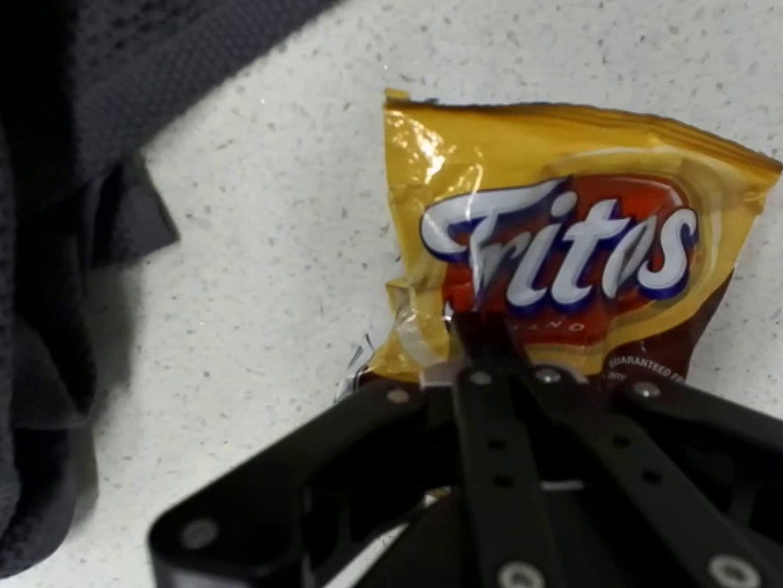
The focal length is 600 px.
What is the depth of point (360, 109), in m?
0.17
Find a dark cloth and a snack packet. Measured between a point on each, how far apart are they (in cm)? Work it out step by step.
Dark cloth: at (10, 95), depth ≈ 14.9 cm
Snack packet: at (575, 209), depth ≈ 14.9 cm
Offset in the image plane ≈ 14.4 cm
Depth offset = 14.9 − 14.9 = 0.0 cm
Straight-line distance = √(offset in the image plane² + depth offset²) = √(14.4² + 0.0²) = 14.4 cm
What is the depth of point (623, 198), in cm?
14.9
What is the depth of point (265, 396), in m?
0.21
